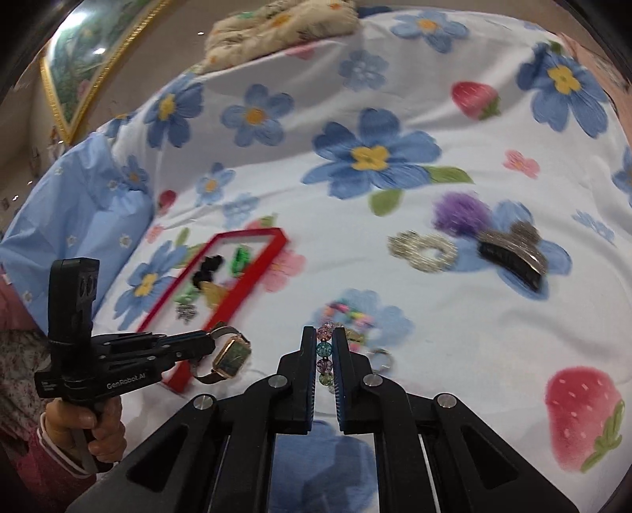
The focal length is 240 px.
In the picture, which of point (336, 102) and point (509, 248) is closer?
point (509, 248)

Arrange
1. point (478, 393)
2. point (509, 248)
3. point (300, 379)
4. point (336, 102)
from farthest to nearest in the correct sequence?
point (336, 102) → point (509, 248) → point (478, 393) → point (300, 379)

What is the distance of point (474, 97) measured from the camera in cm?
33.6

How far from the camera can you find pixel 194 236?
0.554m

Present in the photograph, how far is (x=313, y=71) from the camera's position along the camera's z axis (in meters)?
0.409

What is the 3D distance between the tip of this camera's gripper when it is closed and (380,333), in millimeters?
113

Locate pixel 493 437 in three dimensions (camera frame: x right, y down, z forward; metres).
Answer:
(0.049, 0.048, 0.044)

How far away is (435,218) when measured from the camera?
11.99 inches

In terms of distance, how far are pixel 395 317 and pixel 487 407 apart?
0.126m

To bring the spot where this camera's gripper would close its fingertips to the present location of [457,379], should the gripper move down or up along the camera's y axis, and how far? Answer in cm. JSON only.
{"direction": "down", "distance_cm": 5.3}

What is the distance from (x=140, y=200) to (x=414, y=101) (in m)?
0.904

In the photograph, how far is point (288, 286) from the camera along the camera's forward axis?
31.8 cm

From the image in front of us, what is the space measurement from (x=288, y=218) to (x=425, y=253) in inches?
9.83

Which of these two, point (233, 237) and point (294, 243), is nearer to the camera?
point (294, 243)

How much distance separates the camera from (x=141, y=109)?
0.546m

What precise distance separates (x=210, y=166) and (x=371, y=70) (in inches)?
19.30

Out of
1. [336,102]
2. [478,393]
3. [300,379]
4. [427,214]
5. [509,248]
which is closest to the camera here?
[300,379]

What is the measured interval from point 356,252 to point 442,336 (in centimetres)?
15.7

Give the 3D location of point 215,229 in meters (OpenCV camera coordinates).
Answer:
(-0.255, -0.098, 0.541)

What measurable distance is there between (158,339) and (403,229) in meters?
0.317

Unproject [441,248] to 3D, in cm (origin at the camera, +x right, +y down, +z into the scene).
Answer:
(14.1, -2.6, 26.0)

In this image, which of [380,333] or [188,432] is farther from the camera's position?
[380,333]

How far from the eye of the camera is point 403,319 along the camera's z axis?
225 mm

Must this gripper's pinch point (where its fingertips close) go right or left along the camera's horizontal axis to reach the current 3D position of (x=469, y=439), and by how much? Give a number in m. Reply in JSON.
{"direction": "right", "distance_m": 0.043}

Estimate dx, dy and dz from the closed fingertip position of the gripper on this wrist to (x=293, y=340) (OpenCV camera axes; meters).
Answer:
(-0.031, 0.040, 0.127)

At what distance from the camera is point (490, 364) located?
15.8 cm

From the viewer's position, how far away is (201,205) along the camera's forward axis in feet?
1.962
